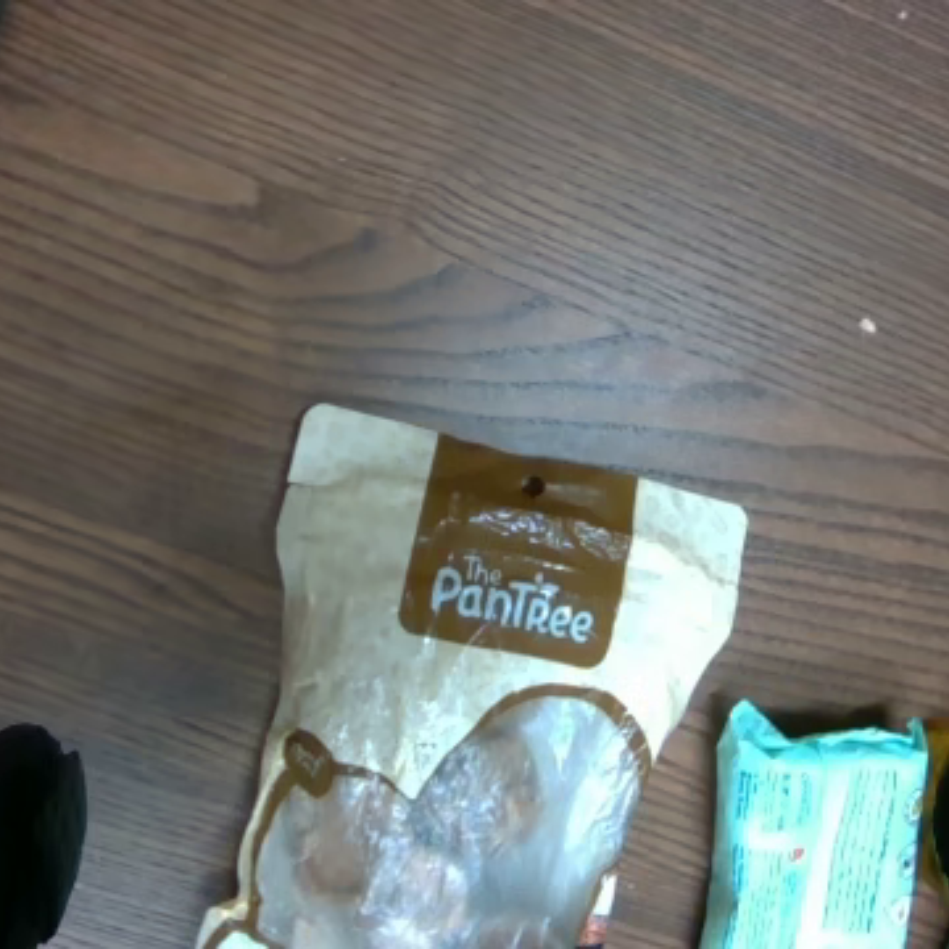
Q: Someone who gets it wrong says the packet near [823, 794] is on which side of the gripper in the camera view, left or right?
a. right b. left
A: b.
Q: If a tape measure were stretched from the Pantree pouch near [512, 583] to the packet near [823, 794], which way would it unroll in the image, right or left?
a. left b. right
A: b.
